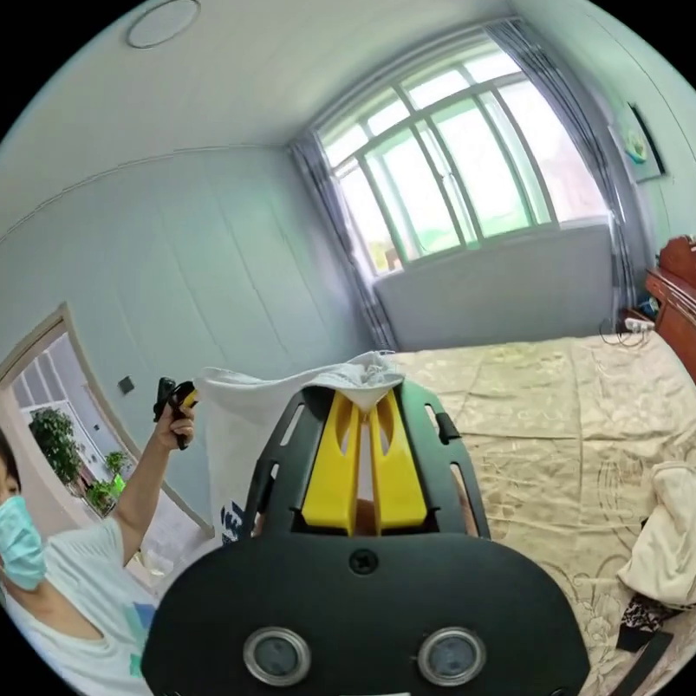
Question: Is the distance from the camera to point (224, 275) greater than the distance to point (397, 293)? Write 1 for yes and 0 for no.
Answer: 0

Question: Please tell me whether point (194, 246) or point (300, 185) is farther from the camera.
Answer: point (300, 185)

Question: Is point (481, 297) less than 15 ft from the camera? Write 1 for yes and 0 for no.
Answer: 1

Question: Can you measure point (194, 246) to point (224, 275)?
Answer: 1.4 ft

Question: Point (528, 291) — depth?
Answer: 5.4 ft

